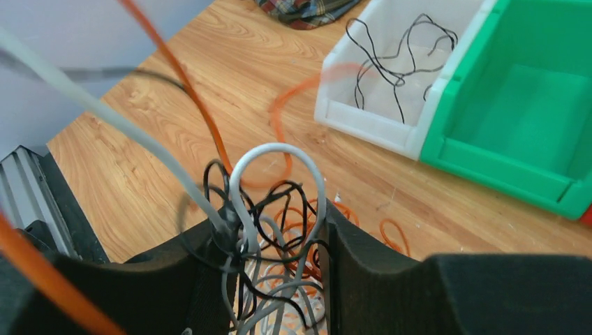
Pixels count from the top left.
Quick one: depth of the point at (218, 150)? 39.3 centimetres, roughly.
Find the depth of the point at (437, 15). Somewhere near 33.5 centimetres.
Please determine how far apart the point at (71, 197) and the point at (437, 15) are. Roughly 54.7 centimetres.
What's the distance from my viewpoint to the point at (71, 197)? I'd say 44.1 centimetres.
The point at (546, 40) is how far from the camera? It's 29.3 centimetres away.
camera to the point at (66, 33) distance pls The depth is 50.5 centimetres.
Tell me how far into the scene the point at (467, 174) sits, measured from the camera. It's 25.6 centimetres away.
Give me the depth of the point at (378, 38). Around 35.6 centimetres.
